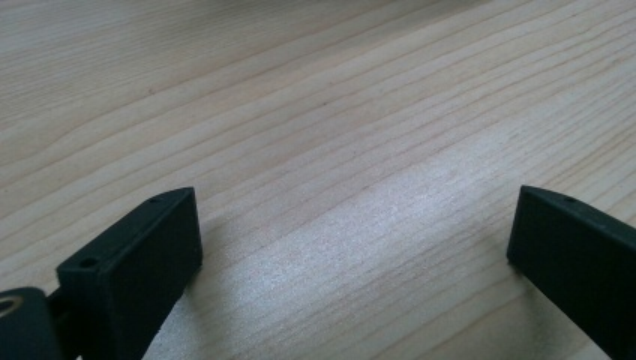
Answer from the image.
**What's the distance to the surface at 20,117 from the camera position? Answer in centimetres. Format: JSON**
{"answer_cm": 13.1}

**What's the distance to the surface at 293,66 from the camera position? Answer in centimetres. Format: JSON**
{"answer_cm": 14.2}

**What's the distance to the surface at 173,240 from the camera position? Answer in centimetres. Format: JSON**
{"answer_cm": 7.6}

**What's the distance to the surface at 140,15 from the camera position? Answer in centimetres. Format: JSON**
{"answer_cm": 15.6}

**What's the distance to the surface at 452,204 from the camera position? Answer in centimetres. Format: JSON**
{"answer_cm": 11.8}

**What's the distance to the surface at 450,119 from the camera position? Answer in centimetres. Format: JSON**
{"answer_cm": 13.4}

